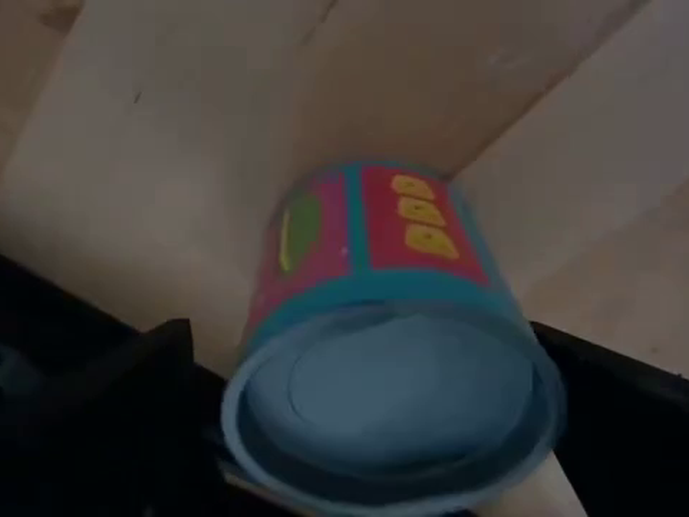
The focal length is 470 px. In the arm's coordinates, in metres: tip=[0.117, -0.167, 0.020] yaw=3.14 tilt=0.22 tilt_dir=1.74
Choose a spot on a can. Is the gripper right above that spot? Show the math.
Can: pixel (386, 338)
Spot straight below the gripper: (361, 344)
Offset right in the image ~ 0.002 m
Offset up in the image ~ 0.015 m
Image right, in the arm's axes = (cos(yaw), sin(yaw)) = (cos(3.14), sin(3.14)) = (-1.000, 0.002)
Image up, in the arm's axes = (-sin(yaw), cos(yaw)) = (-0.002, -1.000)
Move = offset right * image right + offset up * image up = 0.002 * (-1.000, 0.002) + 0.015 * (-0.002, -1.000) = (-0.002, -0.015) m
Goal = tip + move = (0.117, -0.167) + (-0.002, -0.015) = (0.115, -0.182) m
Length of the move = sqrt((-0.002)**2 + (-0.015)**2) = 0.015 m
Lined up (within 0.02 m)? 0.015 < 0.02, so yes
